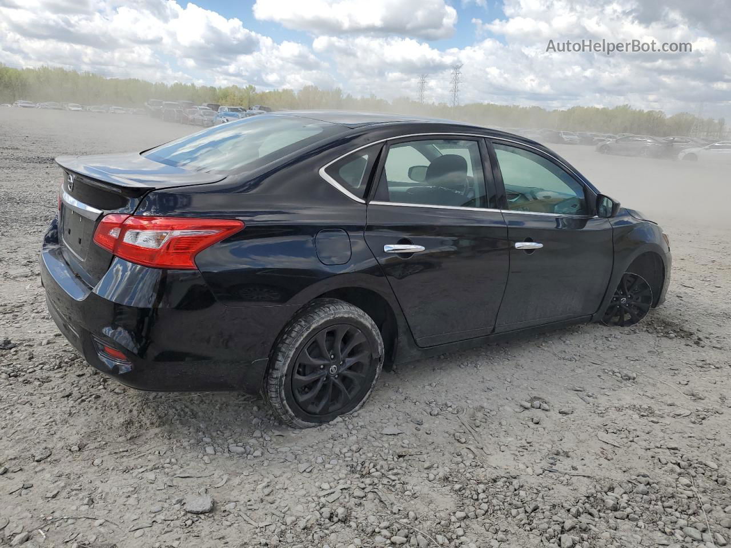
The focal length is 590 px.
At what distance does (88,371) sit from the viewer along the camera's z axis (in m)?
3.61

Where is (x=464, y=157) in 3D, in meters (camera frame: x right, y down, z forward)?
(0.63, -0.74, 3.74)

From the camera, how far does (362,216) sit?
313cm

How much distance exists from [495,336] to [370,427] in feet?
3.89

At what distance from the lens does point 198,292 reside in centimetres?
263

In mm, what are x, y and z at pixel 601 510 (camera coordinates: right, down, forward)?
(1091, 1094, 2725)

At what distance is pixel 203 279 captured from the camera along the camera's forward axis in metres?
2.63

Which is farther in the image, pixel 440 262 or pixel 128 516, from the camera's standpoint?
pixel 440 262

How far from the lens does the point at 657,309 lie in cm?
562

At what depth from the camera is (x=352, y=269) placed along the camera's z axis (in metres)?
3.04

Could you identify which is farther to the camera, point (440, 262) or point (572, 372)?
point (572, 372)

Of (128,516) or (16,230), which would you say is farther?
(16,230)

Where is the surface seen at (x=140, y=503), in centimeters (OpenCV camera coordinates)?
(-97, 99, 255)

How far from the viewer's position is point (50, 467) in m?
2.72

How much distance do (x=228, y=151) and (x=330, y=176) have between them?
717 millimetres

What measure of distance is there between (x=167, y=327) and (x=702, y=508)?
2.62 meters

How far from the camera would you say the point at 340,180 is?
3.14 metres

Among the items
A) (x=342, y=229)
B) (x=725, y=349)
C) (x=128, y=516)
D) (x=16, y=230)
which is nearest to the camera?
(x=128, y=516)

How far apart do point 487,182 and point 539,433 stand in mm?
1569

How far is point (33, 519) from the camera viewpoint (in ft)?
7.85

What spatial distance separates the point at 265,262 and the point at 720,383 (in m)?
3.38

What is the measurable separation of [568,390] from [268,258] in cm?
230

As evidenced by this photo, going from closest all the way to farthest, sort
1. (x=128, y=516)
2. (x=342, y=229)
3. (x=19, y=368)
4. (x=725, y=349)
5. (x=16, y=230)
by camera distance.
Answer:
(x=128, y=516), (x=342, y=229), (x=19, y=368), (x=725, y=349), (x=16, y=230)
